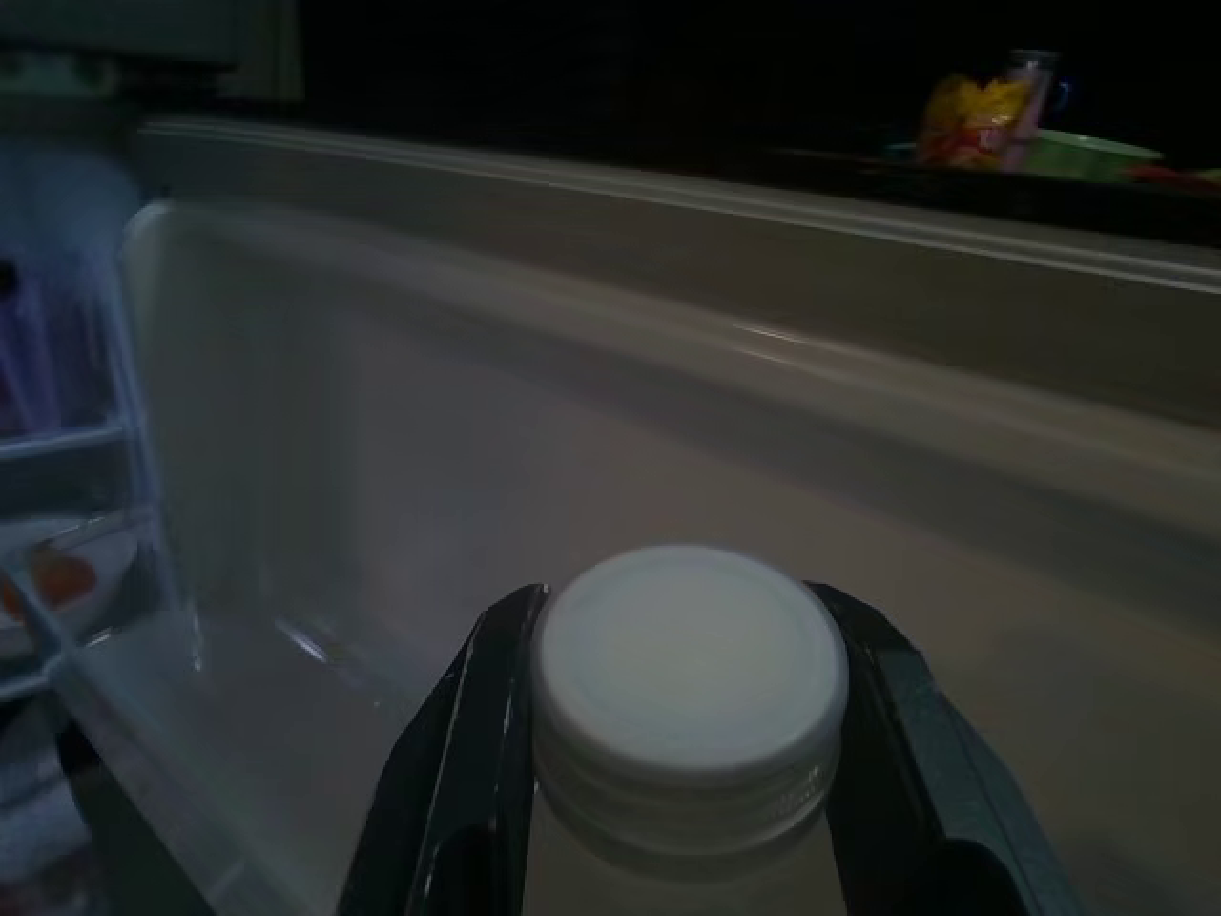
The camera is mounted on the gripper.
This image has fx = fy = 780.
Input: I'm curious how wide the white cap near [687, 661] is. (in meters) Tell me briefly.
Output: Side to side, the width of the white cap near [687, 661] is about 0.032 m.
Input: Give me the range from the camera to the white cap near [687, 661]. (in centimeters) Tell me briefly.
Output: The white cap near [687, 661] is at a depth of 8.3 cm.
